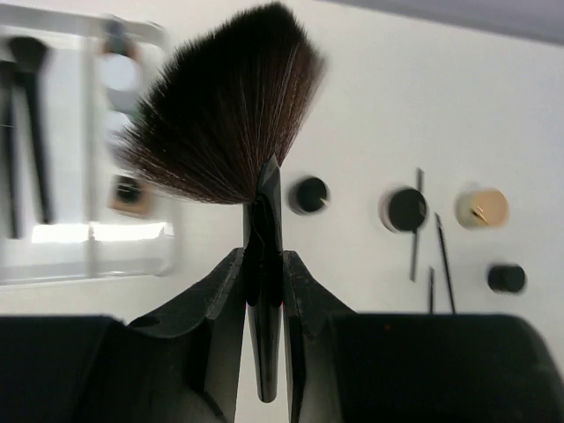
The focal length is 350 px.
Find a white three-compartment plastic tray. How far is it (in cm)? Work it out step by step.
Position in the image: (92, 241)
Edges: (90, 17), (90, 278)
Apparent size = 278 - 17 = 261 px
Physical size ≈ 27.4 cm
Depth = focal length × physical size / apparent size = 350 × 27.4 / 261 = 36.7 cm
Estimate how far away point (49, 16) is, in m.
0.349
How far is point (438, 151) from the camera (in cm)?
52.1
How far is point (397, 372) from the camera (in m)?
0.031
